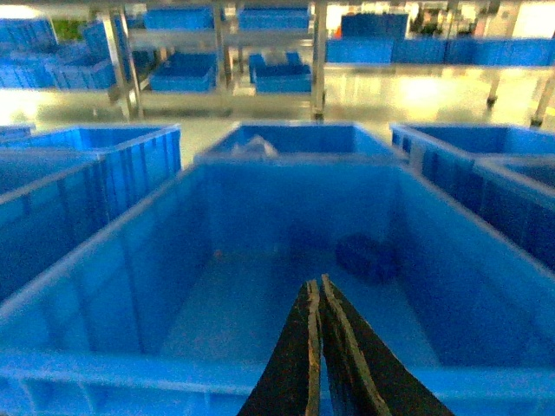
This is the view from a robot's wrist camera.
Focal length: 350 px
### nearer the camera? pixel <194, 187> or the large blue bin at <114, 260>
The large blue bin at <114, 260>

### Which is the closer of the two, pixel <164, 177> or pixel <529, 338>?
Pixel <529, 338>

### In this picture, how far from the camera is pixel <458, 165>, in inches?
23 inches

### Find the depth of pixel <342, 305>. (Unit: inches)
4 inches

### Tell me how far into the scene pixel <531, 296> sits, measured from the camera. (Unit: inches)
9 inches

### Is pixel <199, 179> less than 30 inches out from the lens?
Yes

